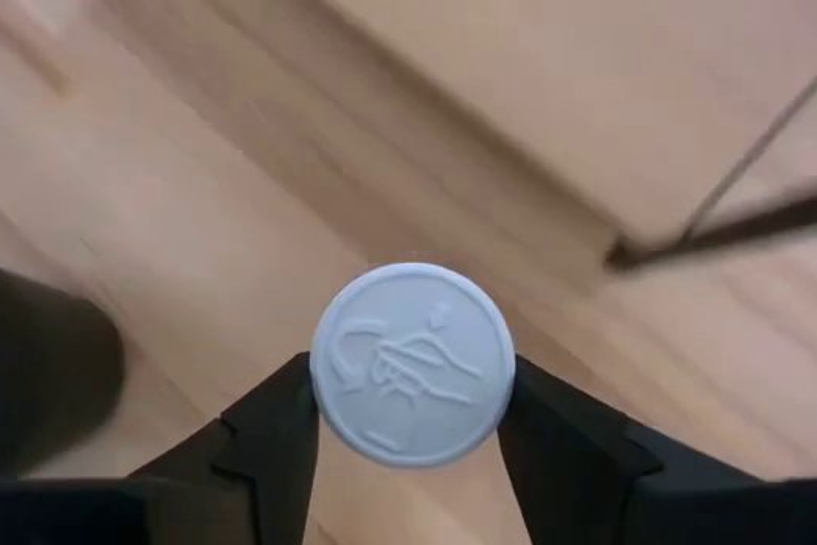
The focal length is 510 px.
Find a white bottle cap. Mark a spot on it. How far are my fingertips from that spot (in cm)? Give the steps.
Where the fingertips would meet: at (414, 370), depth: about 10.9 cm
White bottle cap: at (410, 362), depth: about 9.4 cm
Ahead = object depth - fingertip depth = 9.4 - 10.9 = -1.5 cm
Right of the fingertips: about -0.2 cm
Down from the fingertips: about -0.4 cm
Total distance = sqrt(ahead^2 + right^2 + down^2) = sqrt((-1.5)^2 + (-0.2)^2 + (-0.4)^2) = 1.6 cm
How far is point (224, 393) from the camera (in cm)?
25.5
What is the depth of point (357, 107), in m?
0.256
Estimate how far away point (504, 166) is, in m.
0.243
